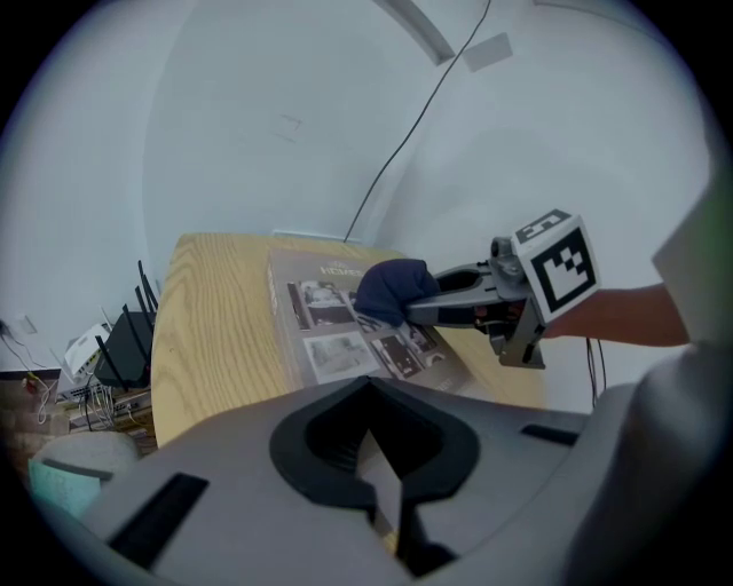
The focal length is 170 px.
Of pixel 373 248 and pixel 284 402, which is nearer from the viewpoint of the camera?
pixel 284 402

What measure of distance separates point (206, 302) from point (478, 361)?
0.403m

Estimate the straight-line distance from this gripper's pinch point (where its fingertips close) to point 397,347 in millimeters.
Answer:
52

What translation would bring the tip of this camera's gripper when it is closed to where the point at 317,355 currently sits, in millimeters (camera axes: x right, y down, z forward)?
(-42, -9, 6)

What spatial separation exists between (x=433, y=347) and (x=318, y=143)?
0.516m

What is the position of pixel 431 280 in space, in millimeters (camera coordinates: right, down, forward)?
(75, -14, 192)

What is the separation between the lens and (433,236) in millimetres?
547

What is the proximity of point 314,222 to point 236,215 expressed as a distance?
0.224m

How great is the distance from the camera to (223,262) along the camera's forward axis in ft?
0.645

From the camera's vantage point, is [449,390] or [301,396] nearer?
[301,396]

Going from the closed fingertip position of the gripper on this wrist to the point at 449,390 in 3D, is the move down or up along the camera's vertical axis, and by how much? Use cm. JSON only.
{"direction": "down", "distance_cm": 3.5}

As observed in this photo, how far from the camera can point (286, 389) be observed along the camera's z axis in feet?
0.385

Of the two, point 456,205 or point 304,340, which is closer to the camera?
point 304,340

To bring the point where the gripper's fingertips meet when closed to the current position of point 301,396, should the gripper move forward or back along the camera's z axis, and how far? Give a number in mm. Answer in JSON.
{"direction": "back", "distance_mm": 32}

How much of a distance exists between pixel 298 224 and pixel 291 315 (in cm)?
43.2

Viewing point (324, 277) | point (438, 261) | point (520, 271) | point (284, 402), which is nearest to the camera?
point (284, 402)

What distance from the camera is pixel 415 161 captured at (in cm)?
51.3

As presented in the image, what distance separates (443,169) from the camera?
477mm

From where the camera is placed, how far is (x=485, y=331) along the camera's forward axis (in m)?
0.201

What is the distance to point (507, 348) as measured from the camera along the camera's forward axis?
153 millimetres

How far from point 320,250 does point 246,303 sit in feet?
0.700

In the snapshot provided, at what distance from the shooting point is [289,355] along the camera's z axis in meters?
0.115

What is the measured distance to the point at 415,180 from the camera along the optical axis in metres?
0.549

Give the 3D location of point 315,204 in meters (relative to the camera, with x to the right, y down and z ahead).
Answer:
(-0.148, -0.262, 0.466)

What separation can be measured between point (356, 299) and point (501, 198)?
0.521 m

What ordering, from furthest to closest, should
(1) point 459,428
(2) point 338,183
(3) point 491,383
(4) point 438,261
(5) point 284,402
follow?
(4) point 438,261 > (2) point 338,183 > (3) point 491,383 > (5) point 284,402 > (1) point 459,428

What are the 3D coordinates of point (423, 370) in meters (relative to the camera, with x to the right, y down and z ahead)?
(0.052, 0.070, 0.144)
